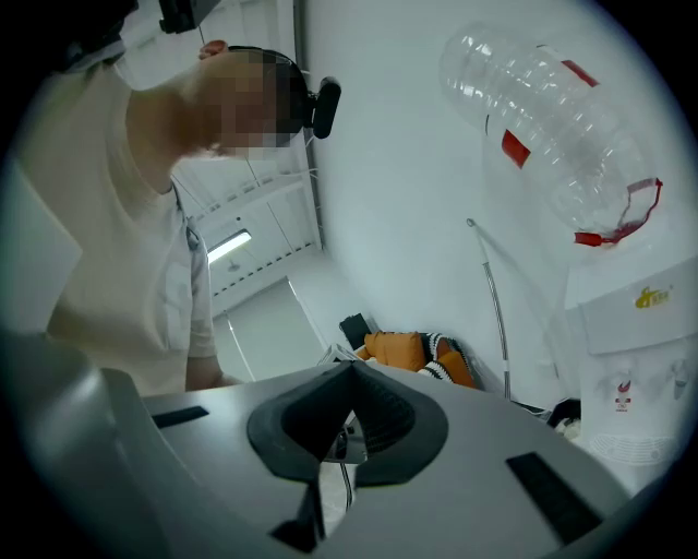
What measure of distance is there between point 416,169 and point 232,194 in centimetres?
206.3

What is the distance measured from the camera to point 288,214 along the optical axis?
8.093 ft

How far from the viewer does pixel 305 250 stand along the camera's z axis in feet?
12.007

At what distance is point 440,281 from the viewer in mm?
848

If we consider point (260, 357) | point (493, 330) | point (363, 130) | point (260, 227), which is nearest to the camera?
point (493, 330)

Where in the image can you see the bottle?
(554, 122)

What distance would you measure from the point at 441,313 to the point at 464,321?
7.03 inches

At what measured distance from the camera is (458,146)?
40.5 centimetres

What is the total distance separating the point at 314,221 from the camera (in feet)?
8.733

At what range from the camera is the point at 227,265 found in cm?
264.0

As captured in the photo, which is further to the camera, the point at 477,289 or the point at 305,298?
the point at 305,298

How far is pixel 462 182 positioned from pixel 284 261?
365.4cm

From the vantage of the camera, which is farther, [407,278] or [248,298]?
[248,298]

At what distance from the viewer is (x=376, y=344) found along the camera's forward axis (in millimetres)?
1819

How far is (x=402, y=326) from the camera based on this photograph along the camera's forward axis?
1.663 m

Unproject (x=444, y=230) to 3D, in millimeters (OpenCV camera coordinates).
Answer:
(410, -226, 667)

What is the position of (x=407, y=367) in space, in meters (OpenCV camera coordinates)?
(0.351, 0.551, 0.965)

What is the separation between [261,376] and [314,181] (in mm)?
3767
